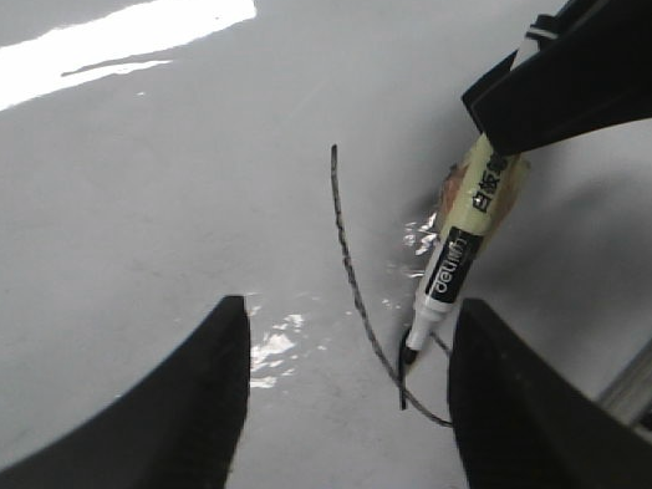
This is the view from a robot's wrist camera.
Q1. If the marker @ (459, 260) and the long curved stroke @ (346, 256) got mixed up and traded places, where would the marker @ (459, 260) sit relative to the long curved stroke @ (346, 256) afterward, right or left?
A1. left

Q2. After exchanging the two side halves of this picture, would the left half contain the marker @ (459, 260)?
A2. yes

